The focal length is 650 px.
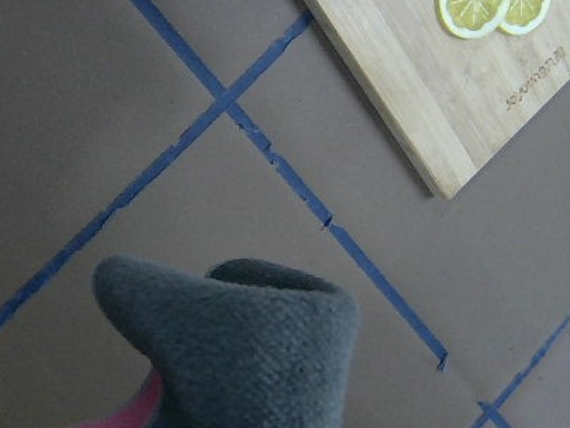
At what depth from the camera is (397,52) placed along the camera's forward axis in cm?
47.0

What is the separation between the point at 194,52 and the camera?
0.420 metres

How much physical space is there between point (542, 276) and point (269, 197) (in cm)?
28.7

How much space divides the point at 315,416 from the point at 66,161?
0.303 m

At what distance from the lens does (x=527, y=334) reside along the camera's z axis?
621 millimetres

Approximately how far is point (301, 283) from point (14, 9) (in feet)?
0.890

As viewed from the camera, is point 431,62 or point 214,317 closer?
point 214,317

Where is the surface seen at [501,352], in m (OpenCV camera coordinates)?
(0.193, 0.124, 0.613)

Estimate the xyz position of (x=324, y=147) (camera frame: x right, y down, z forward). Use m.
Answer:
(0.029, -0.049, 0.481)

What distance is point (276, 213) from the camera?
18.76 inches

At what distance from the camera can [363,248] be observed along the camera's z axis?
0.518m

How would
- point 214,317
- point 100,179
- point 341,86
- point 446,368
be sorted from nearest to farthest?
point 214,317, point 100,179, point 341,86, point 446,368

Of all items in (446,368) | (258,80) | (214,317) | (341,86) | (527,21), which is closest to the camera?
(214,317)

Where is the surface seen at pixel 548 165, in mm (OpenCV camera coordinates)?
(226, -42, 579)

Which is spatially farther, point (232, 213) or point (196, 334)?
point (232, 213)

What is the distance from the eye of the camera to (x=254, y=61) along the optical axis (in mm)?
439

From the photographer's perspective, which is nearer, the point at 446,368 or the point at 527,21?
the point at 527,21

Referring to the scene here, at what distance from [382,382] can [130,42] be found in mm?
342

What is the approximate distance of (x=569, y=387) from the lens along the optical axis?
667mm

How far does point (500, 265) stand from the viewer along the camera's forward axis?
1.918 feet

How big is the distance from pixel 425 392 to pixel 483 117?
0.239 metres

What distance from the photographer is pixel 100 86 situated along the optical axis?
1.311ft

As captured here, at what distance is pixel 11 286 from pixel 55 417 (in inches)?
3.91
